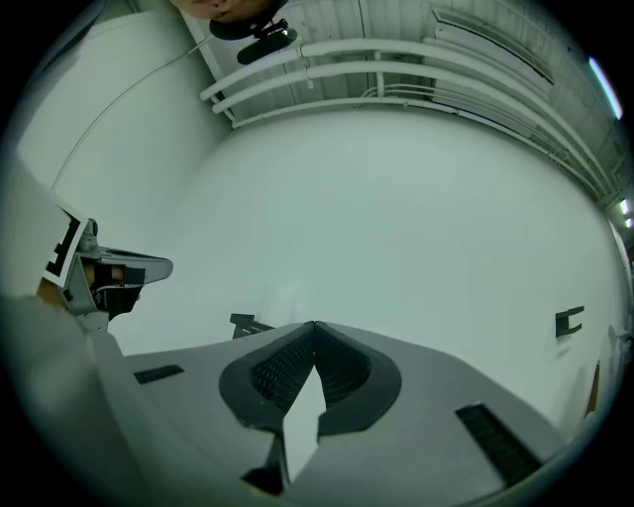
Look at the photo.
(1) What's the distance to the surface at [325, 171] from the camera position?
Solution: 57.9 cm
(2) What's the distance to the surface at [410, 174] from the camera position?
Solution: 49.7 cm
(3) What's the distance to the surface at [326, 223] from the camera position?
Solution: 46.5 cm
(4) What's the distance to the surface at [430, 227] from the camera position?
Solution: 39.2 cm
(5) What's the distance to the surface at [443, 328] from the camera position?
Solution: 27.7 cm
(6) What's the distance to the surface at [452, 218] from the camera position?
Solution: 38.8 cm
